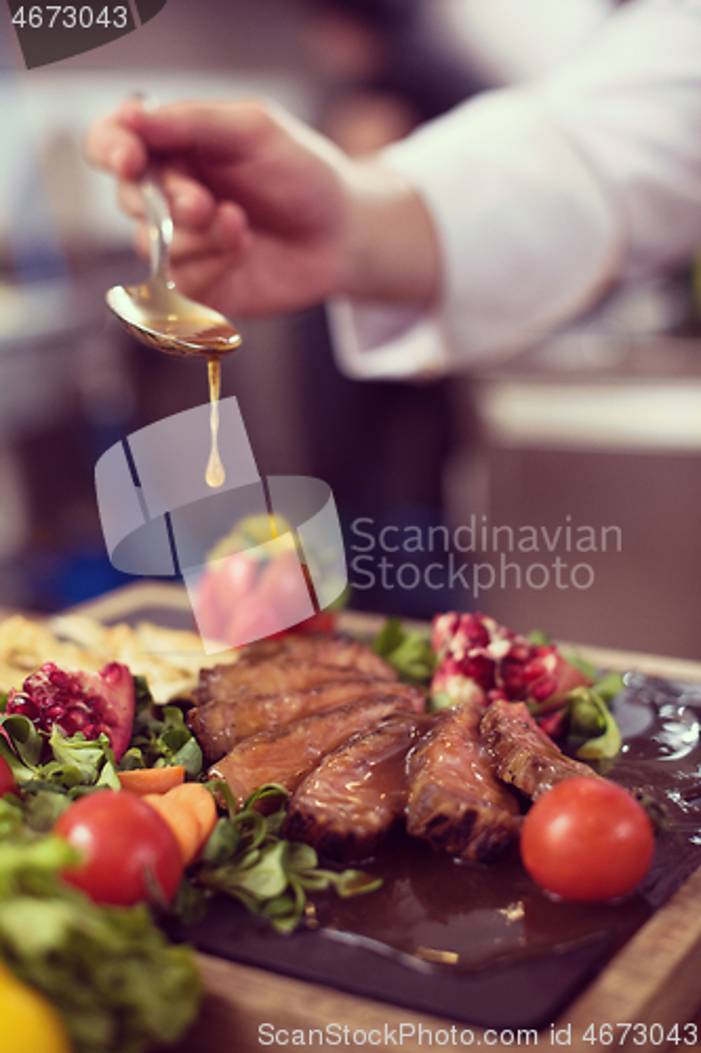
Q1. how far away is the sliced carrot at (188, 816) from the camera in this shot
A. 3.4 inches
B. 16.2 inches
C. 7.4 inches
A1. B. 16.2 inches

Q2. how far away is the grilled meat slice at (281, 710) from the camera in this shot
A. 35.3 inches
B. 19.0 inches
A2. B. 19.0 inches

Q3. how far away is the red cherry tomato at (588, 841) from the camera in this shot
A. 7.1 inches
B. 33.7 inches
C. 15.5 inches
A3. C. 15.5 inches

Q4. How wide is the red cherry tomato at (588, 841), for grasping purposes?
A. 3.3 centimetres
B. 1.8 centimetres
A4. A. 3.3 centimetres

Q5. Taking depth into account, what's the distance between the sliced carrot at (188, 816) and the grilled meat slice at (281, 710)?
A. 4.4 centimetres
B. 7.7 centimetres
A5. B. 7.7 centimetres

